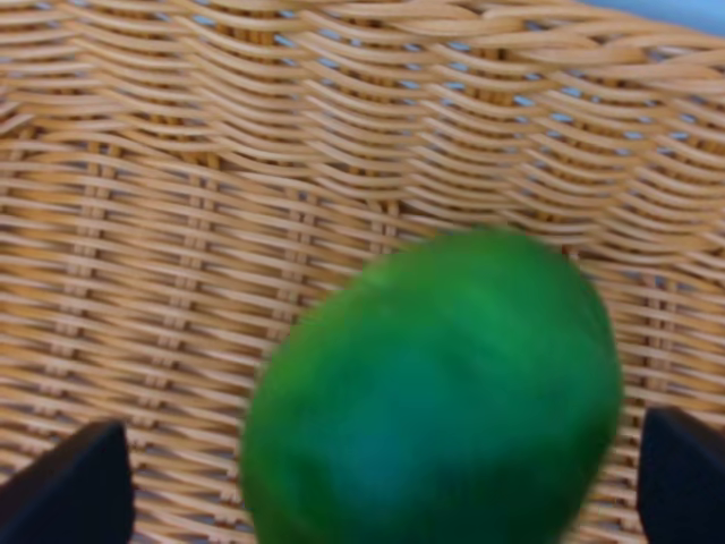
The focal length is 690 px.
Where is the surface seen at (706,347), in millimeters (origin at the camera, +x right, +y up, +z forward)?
(99, -21, 203)

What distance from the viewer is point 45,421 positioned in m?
0.188

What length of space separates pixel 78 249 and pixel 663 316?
167 mm

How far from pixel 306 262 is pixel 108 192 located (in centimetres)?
5.8

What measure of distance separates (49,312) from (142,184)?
43mm

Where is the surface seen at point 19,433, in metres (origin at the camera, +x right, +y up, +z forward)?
(-0.093, -0.043, 0.187)

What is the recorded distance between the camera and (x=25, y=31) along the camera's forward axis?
16.1 centimetres

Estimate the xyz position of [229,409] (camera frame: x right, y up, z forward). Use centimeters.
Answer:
(-3.8, -3.8, 19.3)

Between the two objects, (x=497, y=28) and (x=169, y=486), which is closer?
(x=497, y=28)

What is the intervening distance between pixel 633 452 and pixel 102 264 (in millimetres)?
159

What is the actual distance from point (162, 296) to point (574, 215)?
0.382ft

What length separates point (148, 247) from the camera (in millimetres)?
194

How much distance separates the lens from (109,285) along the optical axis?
192 mm

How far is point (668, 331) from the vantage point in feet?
0.664

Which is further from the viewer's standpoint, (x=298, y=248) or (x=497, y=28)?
(x=298, y=248)

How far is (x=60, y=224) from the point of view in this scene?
192mm

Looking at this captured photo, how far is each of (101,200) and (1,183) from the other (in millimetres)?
26

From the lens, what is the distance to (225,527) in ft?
0.626

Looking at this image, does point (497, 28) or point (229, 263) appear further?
point (229, 263)

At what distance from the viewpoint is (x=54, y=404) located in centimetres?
18.9

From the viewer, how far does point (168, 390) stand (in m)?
0.192
